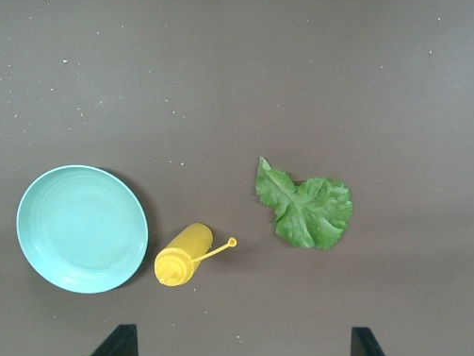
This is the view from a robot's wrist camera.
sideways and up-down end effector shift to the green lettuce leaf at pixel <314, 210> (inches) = right 3; up 0
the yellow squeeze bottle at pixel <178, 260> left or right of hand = left
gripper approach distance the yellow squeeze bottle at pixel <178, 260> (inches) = 10
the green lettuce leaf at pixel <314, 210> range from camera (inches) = 22
